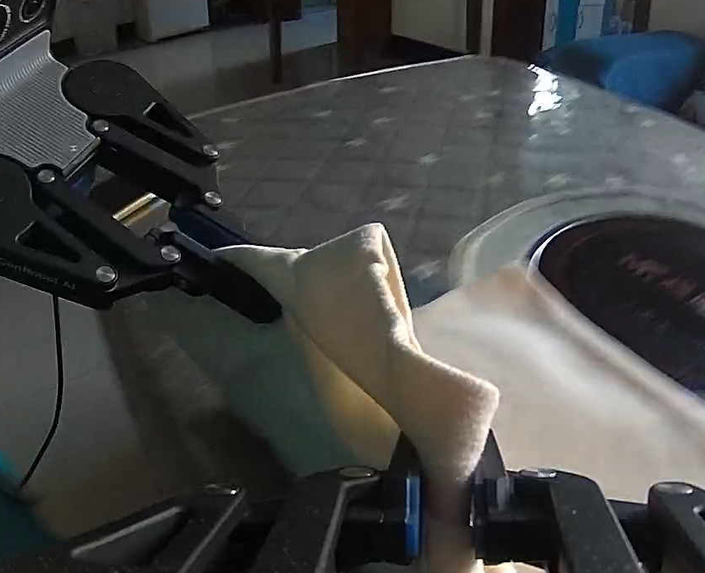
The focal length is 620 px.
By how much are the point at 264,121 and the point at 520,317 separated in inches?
18.37

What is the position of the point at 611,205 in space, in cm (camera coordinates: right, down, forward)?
(23.4, -7.5, 52.9)

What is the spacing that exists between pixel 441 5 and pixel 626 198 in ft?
9.268

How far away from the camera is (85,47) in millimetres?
4414

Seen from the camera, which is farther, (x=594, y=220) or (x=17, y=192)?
(x=594, y=220)

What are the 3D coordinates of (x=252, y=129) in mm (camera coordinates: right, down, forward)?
(-121, -185, 720)

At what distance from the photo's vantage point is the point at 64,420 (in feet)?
1.138

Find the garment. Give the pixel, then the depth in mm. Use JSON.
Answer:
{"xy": [435, 384], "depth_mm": 126}

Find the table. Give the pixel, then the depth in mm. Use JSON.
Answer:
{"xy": [360, 150], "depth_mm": 640}

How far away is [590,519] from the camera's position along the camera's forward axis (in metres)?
0.078

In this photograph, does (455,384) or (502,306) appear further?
(502,306)

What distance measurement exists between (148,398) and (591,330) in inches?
11.03

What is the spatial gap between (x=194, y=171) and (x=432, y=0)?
315.7 cm

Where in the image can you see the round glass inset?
(679, 300)

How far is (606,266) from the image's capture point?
1.476 ft

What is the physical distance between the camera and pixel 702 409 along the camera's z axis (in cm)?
31.1

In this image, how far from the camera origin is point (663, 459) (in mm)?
281

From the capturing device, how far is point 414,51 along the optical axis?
3.322 metres

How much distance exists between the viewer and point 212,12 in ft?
15.057

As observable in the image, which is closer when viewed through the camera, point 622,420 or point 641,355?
point 622,420
